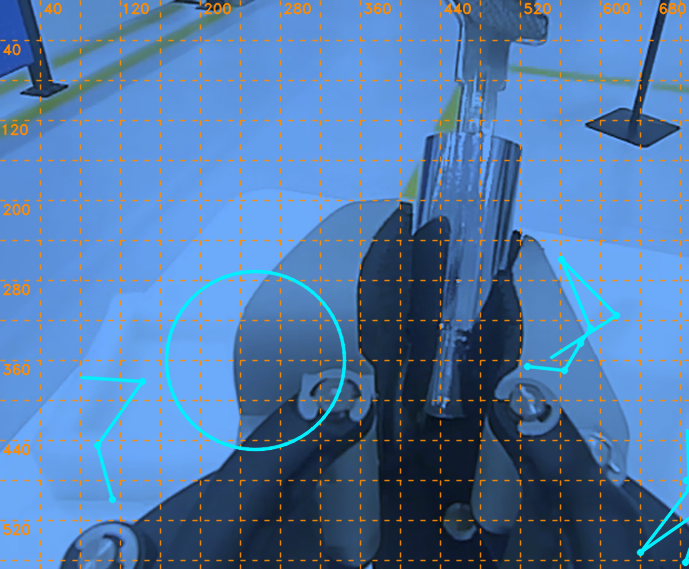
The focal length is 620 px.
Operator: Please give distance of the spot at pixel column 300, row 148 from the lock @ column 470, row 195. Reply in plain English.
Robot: ~219.4 centimetres
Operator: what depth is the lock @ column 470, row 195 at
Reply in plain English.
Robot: Its depth is about 10.7 centimetres.
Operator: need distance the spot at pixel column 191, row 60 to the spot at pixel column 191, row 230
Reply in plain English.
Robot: approx 156.7 centimetres
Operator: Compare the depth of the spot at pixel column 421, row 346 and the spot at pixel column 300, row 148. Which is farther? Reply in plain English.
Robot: The spot at pixel column 300, row 148, I'd say.
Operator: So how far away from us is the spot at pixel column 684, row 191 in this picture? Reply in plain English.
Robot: Around 202.0 centimetres.
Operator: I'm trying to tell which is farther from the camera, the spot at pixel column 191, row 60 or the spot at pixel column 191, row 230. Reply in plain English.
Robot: The farther one is the spot at pixel column 191, row 60.
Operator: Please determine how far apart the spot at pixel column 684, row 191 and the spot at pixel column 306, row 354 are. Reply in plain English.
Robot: 228.6 centimetres or so.
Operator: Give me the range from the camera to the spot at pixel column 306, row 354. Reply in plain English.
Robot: I'd estimate 8.3 centimetres.
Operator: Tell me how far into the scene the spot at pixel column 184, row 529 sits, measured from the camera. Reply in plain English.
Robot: Around 7.3 centimetres.
